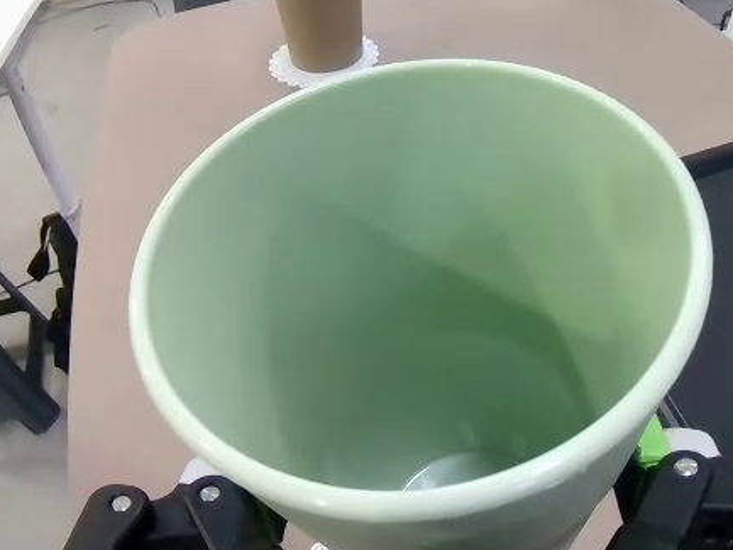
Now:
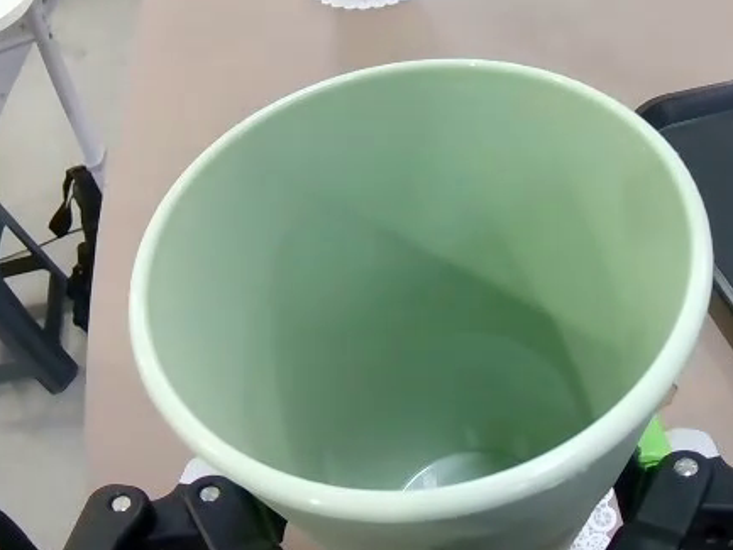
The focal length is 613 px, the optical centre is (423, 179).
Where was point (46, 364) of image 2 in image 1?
[28, 406]
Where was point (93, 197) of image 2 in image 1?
[69, 244]
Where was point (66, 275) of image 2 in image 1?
[46, 317]
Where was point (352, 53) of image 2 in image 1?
hidden
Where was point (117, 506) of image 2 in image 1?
on the gripper
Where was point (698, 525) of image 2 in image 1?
on the gripper
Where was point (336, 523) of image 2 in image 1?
on the gripper
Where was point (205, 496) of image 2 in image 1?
on the gripper
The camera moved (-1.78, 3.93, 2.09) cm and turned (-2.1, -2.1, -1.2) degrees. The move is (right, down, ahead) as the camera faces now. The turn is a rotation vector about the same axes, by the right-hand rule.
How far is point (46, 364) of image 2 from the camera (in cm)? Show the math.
In image 1: (28, 406)
Lens distortion: too large to triangulate
Depth ≈ 108.9 cm
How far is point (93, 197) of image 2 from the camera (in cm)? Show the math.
In image 1: (69, 244)
Lens distortion: too large to triangulate
Depth ≈ 104.3 cm
